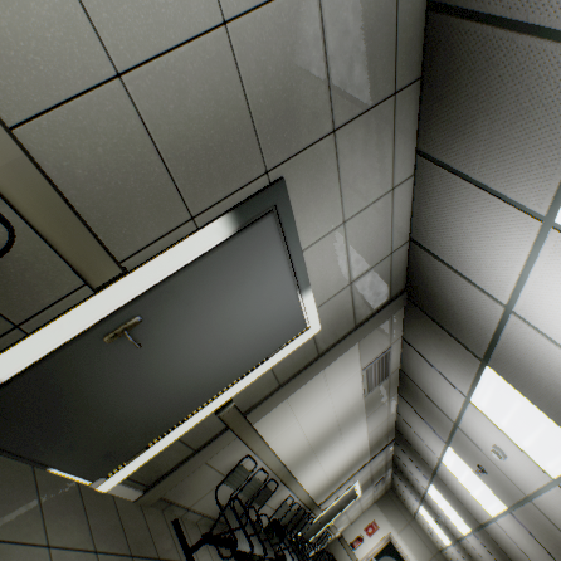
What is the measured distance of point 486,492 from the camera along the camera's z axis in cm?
620

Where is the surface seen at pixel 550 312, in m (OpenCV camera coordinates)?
(1.82, 0.20, 2.80)

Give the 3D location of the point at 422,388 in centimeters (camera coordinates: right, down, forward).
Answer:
(196, 145, 584)

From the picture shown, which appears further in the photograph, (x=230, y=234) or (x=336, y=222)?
(x=336, y=222)

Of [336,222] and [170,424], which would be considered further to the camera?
[170,424]

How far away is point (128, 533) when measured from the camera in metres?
3.35

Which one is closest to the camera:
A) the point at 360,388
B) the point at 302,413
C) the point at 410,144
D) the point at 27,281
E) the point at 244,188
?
the point at 27,281

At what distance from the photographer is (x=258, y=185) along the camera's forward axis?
7.33ft

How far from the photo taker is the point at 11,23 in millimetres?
1178

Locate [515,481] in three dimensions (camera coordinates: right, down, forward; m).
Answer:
(2.73, 2.30, 5.07)

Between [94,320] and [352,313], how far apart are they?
2.54m

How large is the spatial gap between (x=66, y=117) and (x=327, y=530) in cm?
1277

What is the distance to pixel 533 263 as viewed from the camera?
2.66 meters

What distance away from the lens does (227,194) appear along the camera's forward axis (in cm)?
214

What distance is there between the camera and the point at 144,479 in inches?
145

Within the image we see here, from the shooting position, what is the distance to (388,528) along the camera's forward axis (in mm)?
13699

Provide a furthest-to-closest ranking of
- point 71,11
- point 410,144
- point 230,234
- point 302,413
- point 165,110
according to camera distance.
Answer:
point 302,413, point 410,144, point 230,234, point 165,110, point 71,11

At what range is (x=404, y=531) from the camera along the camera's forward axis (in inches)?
535

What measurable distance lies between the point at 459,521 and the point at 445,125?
8.73 metres

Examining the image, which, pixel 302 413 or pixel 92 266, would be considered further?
pixel 302 413

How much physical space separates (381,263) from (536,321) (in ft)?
4.12

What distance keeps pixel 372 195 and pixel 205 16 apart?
1.81 metres

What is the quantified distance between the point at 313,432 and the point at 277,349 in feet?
8.47
